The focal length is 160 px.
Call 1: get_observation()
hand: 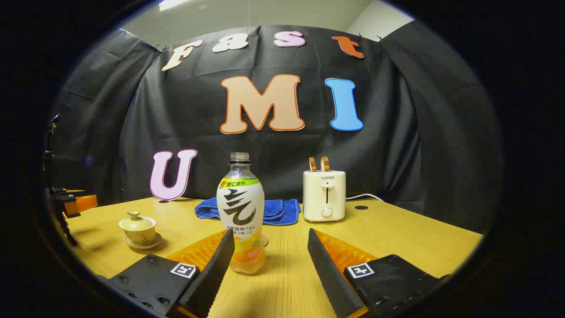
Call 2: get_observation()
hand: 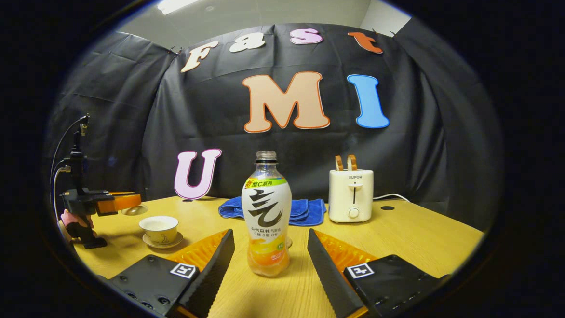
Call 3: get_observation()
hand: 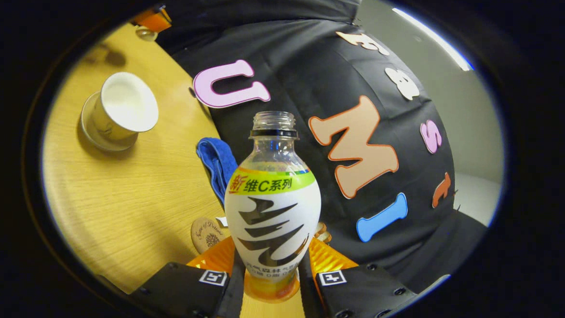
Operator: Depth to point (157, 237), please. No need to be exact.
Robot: 11 centimeters.
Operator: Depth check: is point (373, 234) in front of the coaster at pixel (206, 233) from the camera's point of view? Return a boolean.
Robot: False
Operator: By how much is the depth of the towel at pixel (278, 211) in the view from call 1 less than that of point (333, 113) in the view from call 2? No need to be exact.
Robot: 16 centimeters.
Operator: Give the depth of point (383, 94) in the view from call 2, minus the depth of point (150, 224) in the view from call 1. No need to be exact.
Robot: 33 centimeters.
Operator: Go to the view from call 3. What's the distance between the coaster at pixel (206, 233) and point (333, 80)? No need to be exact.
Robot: 72 centimeters.
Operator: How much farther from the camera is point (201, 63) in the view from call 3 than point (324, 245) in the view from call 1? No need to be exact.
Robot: 47 centimeters.
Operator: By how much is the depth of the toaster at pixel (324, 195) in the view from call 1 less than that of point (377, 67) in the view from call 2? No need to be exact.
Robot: 14 centimeters.
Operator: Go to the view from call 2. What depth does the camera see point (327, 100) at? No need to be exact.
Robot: 59 centimeters.
